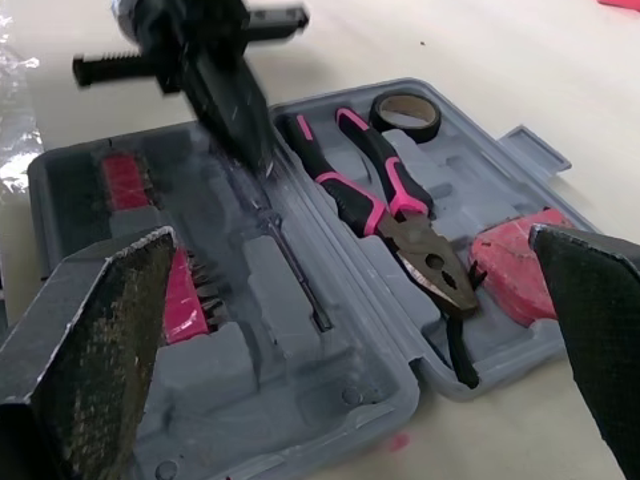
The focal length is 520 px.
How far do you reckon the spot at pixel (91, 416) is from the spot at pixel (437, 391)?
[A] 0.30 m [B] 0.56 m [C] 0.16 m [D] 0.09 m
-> [C] 0.16 m
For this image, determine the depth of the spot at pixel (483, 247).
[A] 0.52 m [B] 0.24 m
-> [B] 0.24 m
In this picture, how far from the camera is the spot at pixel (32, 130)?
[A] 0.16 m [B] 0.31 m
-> [B] 0.31 m
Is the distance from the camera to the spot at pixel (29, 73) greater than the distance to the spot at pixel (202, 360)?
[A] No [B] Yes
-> [B] Yes
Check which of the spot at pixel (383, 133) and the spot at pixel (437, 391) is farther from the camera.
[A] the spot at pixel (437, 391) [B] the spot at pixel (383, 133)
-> [B] the spot at pixel (383, 133)
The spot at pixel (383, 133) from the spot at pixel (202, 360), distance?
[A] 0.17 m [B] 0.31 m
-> [A] 0.17 m
